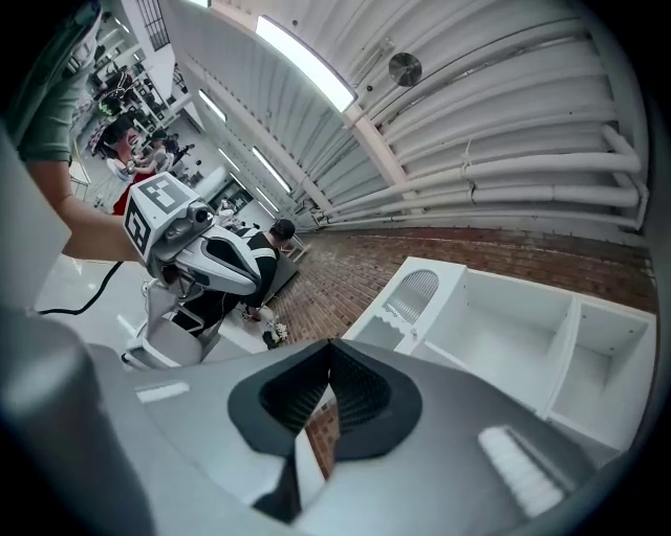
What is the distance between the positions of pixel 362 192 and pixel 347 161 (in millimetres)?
487

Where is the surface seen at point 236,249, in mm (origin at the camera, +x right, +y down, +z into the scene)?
(-142, -20, 210)

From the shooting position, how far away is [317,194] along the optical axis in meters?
3.06

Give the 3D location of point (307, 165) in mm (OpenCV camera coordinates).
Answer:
(-484, -1800, 2646)

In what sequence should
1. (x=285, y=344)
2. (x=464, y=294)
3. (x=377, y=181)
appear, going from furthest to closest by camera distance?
(x=377, y=181)
(x=285, y=344)
(x=464, y=294)

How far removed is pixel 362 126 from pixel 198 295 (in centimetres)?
200.3

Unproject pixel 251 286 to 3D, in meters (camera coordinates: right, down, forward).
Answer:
(-0.109, 0.031, 0.194)

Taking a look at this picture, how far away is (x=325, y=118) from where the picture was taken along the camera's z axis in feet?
4.88

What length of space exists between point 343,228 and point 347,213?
623 mm

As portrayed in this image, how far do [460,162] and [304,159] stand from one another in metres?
2.47

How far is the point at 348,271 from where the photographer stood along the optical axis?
171.0 centimetres

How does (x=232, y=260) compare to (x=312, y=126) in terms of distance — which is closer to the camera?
(x=232, y=260)

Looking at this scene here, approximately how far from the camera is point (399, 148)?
123.5 cm

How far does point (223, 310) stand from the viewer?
45.44 inches

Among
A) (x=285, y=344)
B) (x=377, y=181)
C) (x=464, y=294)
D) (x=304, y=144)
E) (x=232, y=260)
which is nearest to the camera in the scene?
(x=232, y=260)

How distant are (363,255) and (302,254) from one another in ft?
6.19

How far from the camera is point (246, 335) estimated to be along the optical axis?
1.23 meters

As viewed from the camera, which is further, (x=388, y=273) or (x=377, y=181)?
(x=377, y=181)

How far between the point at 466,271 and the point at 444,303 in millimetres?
170

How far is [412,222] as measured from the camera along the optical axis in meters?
1.45

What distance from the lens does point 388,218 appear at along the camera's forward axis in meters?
1.62

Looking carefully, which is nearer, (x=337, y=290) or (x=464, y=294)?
(x=464, y=294)

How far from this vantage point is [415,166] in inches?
49.77
